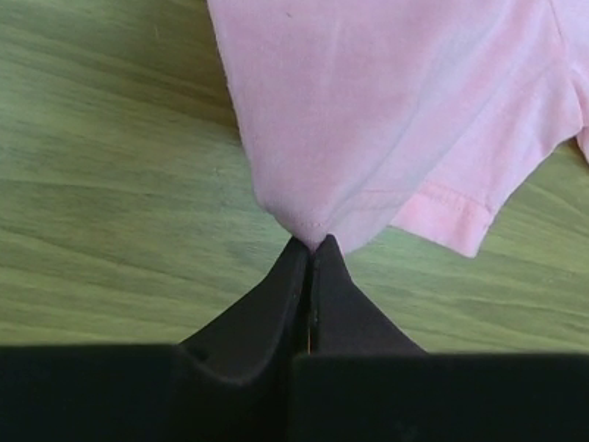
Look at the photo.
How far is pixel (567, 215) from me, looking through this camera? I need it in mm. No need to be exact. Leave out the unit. 268
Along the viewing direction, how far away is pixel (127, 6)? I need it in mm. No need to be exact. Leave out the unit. 184
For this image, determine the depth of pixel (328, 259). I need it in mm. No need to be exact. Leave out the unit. 125
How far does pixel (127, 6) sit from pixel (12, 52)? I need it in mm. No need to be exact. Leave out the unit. 38
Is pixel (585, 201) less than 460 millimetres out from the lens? Yes.
